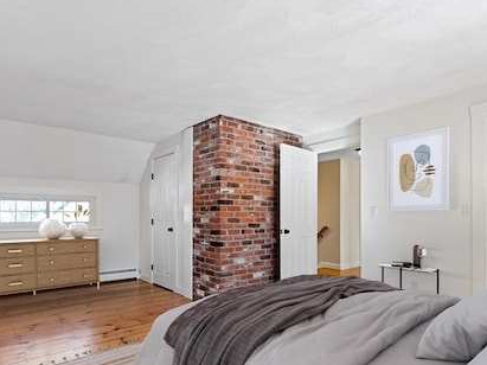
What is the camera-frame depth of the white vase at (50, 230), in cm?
475.8
